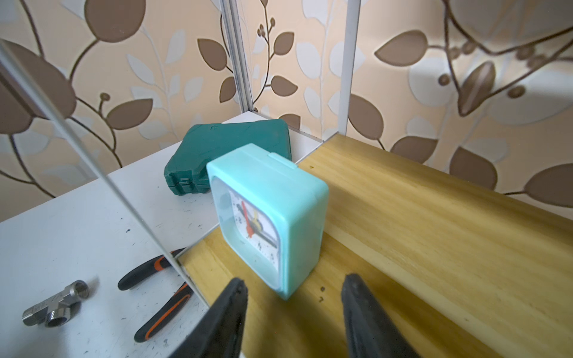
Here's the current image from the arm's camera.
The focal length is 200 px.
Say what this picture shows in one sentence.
A robot gripper's view of a mint square alarm clock on a wooden surface, beside a white surface with a green case and some tools, against a leaf-patterned background.
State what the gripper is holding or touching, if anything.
Nothing appears to be held.
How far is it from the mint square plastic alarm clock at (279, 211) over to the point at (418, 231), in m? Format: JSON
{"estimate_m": 0.115}
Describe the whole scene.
A mint-colored square alarm clock sits on a yellowish wooden surface, with dark gripper fingers in front of it at the bottom of the view. To the left, a white surface holds a dark green case, a tool with black and orange handles, and a small metal fitting. Behind everything is a wall or panel covered in a beige and brown leaf pattern.
